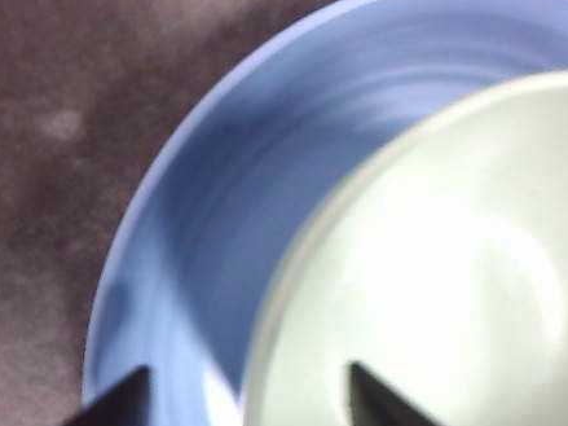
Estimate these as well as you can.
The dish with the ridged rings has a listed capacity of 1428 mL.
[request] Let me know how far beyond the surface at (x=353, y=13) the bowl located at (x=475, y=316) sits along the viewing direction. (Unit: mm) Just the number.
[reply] 31
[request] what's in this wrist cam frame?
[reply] A blurry close-up of a pale, whitish-green round dish overlapping a blue round dish on a dark brownish mottled surface, with dark gripper tips at the bottom edge.
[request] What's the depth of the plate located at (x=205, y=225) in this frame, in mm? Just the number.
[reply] 149
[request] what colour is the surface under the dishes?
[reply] It's a dark, mottled greyish brown.
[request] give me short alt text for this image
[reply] Two round dishes seen up close from a gripper camera.
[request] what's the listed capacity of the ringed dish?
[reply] Its listed capacity is 1428 mL.
